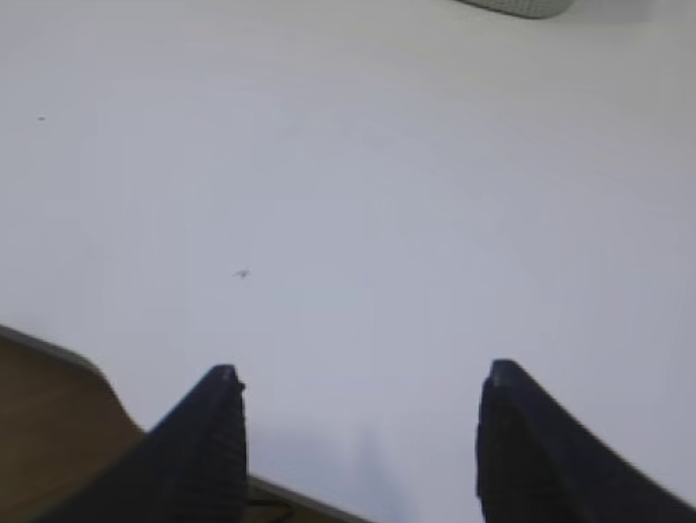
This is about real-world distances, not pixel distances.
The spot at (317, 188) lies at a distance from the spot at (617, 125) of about 209 millimetres.
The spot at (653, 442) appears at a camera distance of 336 millimetres.
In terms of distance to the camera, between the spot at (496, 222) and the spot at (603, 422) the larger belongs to the spot at (496, 222).
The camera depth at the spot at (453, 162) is 429 millimetres.
